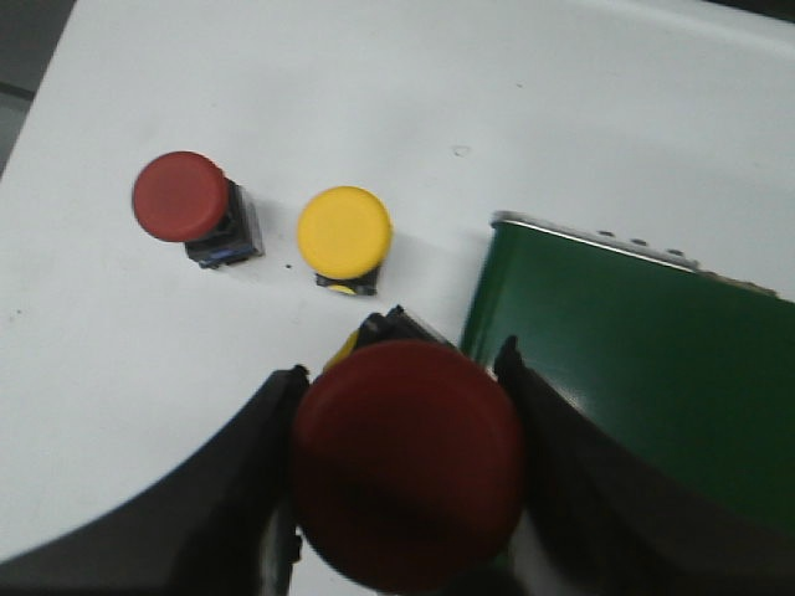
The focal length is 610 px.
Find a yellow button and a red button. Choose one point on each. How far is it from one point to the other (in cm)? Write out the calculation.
Yellow button: pixel (343, 224), depth ≈ 24.3 cm
Red button: pixel (180, 193), depth ≈ 24.8 cm
Gap in the image plane ≈ 6.7 cm
Depth gap = 24.8 - 24.3 = 0.5 cm
Total distance = √(gap in the image plane² + depth gap²) = √(6.7² + 0.5²) = 6.7 cm
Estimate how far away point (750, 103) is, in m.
0.321
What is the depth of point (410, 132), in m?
0.325
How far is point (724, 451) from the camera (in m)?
0.232
